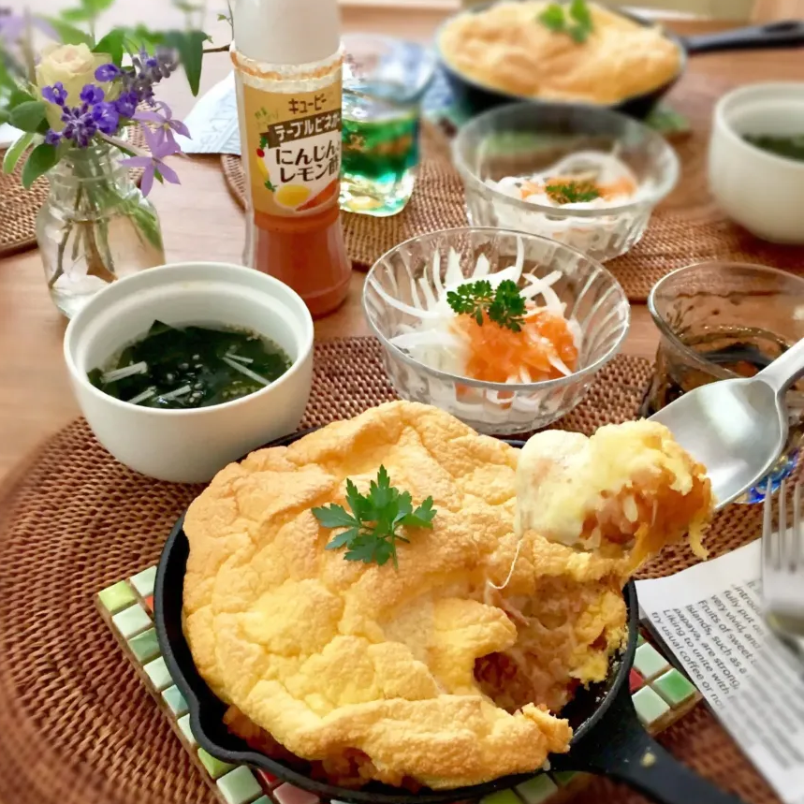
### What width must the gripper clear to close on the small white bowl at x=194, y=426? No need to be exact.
Something like 4 inches.

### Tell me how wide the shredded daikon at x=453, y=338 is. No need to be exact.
4 inches or so.

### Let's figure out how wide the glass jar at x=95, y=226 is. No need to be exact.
Looks like 2 inches.

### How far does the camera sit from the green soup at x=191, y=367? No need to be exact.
The depth is 20 inches.

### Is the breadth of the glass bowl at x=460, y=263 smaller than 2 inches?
No.

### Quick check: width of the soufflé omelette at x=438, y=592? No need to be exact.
Close to 5 inches.

